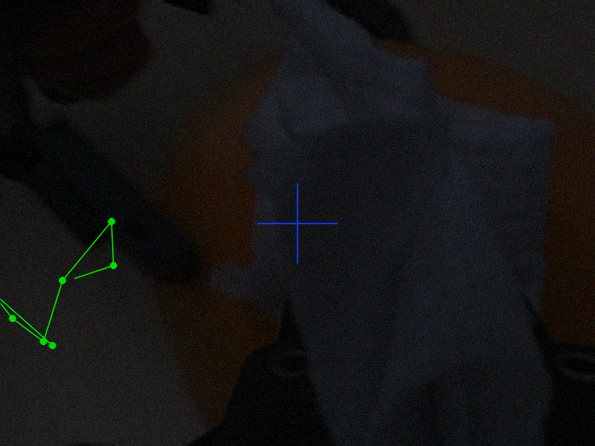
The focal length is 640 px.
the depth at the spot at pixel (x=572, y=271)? 10.1 cm
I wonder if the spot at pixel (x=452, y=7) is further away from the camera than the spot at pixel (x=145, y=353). yes
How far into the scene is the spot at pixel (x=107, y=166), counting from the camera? 12.6 cm
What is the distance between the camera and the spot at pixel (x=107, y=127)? 32.3 cm
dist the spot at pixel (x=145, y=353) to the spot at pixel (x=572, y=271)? 17.8 cm
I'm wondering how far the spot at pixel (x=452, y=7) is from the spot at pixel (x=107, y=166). 28.5 cm
